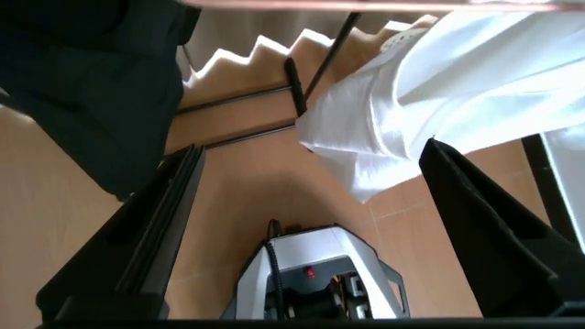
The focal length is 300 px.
The spot at (398, 193) — depth, in feet? Answer: Approx. 4.2 feet
How far is it from the spot at (398, 193) over to the spot at (268, 223), in feet? Answer: Approx. 1.9 feet
whether the spot at (570, 224) is farther from the viewer than the spot at (5, 268)
Write 1 for yes and 0 for no. Answer: 1
Guess how far the spot at (566, 150) is from the lens. In feet, please. Answer: Approx. 4.0 feet
